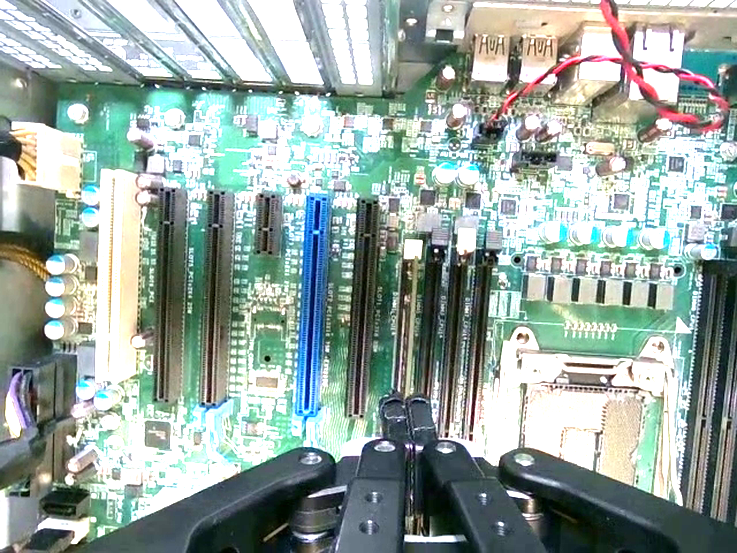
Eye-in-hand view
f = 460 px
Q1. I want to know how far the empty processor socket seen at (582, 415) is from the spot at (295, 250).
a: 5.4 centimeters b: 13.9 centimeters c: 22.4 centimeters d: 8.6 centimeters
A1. b

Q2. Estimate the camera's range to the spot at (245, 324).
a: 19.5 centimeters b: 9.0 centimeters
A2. a

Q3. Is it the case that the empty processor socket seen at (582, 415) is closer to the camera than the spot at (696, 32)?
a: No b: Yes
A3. a

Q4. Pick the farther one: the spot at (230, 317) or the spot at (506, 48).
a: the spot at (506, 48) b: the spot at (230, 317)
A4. b

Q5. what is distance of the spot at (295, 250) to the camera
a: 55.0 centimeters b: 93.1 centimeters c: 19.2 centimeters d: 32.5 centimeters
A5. c

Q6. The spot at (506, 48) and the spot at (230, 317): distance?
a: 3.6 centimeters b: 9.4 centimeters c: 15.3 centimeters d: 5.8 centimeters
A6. c

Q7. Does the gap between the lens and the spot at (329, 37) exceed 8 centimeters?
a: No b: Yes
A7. b

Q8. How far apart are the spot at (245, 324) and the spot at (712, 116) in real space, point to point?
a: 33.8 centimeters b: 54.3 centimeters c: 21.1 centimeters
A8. c

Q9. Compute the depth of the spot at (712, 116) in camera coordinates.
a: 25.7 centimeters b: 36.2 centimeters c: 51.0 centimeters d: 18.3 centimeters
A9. d

